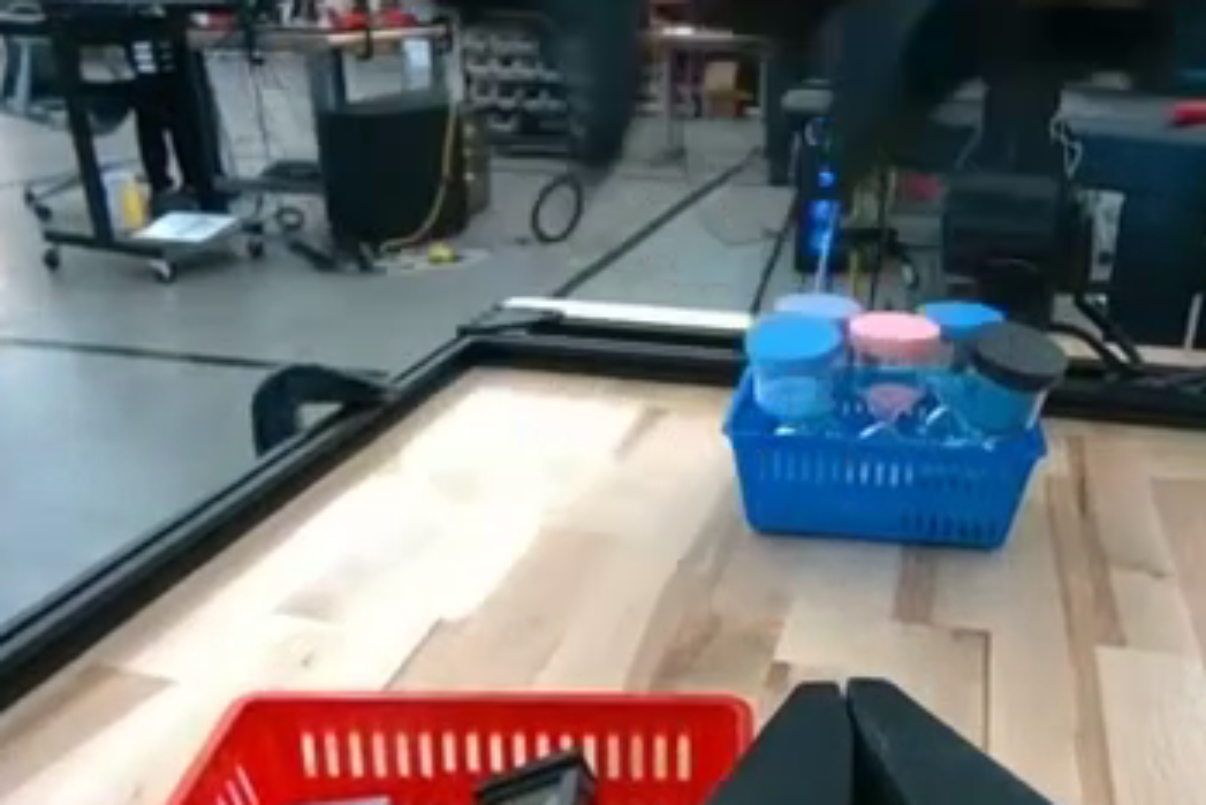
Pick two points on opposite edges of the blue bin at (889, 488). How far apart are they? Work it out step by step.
Actual size: about 13.7 cm
Edges: (733, 452), (1020, 499)
Apparent size = sqrt((1020 - 733)^2 + (499 - 452)^2) = 291 px
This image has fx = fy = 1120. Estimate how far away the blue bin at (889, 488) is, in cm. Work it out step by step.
Distance from the camera = focal length * actual size / apparent size = 1120 * 13.7 / 291 = 52.7 cm
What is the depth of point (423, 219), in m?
4.361
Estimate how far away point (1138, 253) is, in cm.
98.5
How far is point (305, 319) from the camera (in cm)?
363.4
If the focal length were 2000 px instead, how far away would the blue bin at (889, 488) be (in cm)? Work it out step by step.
Distance from the camera = focal length * actual size / apparent size = 2000 * 13.7 / 291 = 94.2 cm
